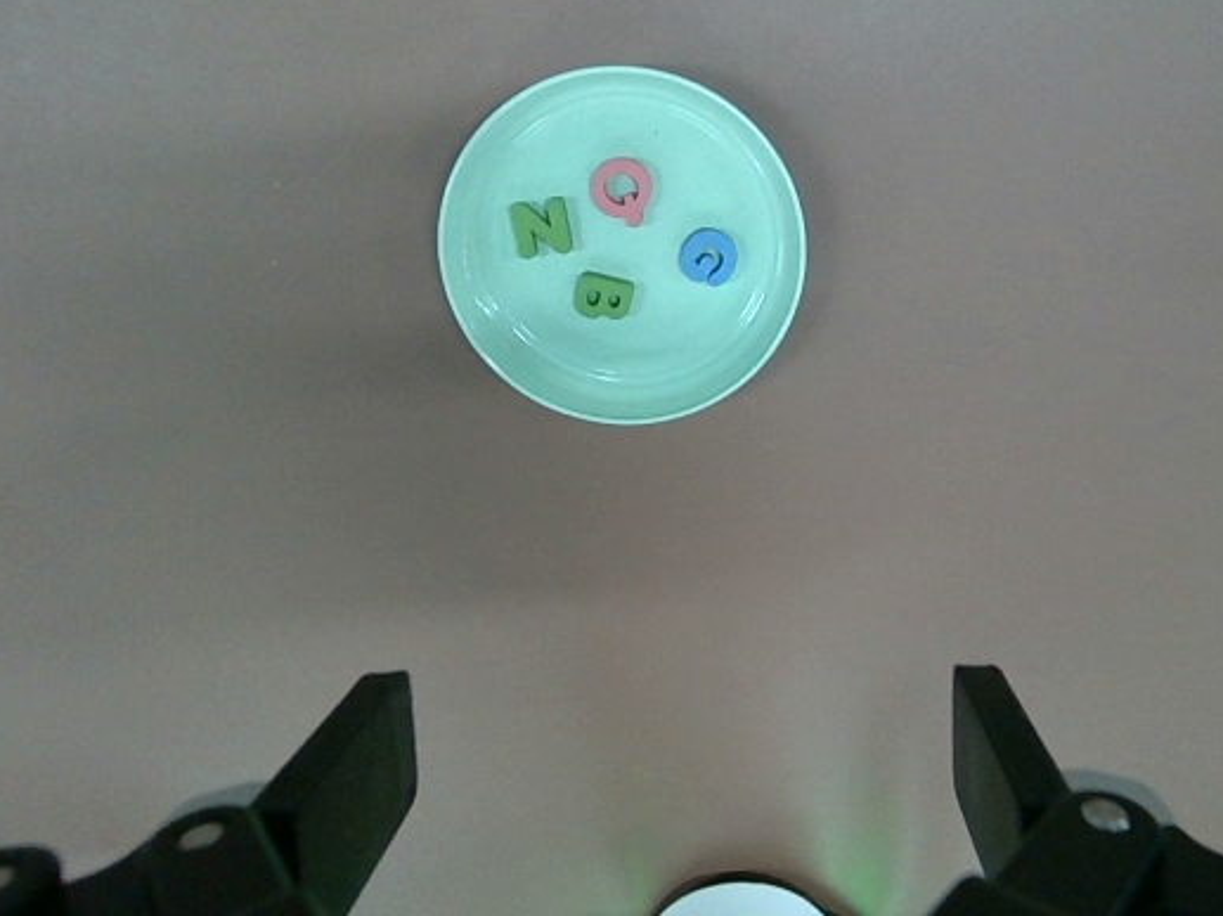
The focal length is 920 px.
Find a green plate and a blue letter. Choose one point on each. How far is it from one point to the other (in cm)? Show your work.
Green plate: pixel (623, 244), depth: about 51.6 cm
Blue letter: pixel (713, 259), depth: about 51.6 cm
Difference across the image: about 5.1 cm
Depth difference = 51.6 - 51.6 = 0.0 cm
Distance = sqrt(difference across the image^2 + depth difference^2) = sqrt(5.1^2 + 0.0^2) = 5.1 cm
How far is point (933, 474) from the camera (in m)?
0.57
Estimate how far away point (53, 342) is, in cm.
52.6
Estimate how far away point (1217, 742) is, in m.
0.66
